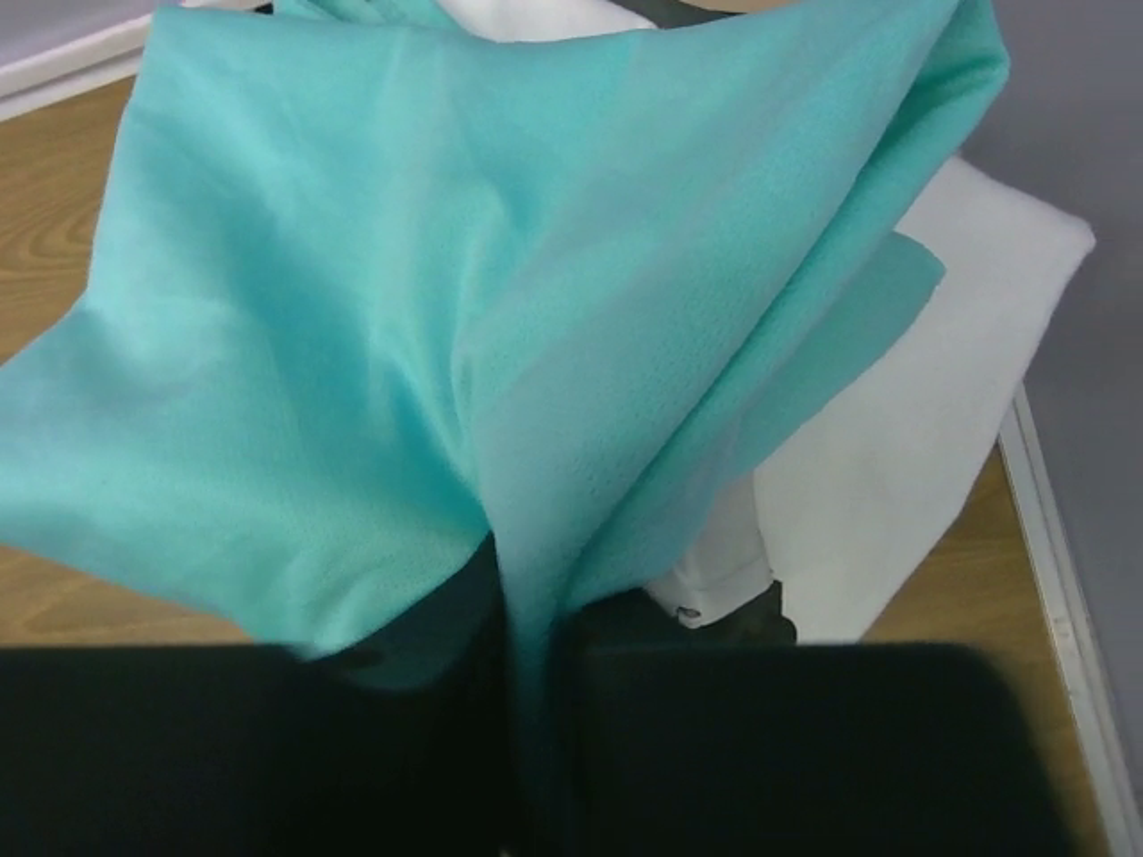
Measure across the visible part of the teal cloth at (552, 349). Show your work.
True span ≈ 21.9 cm
Edge pixels: (25, 349), (883, 349)
Apparent span = 883 − 25 = 858 px
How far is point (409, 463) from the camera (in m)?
0.158
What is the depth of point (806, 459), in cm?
19.2
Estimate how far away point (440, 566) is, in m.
0.150
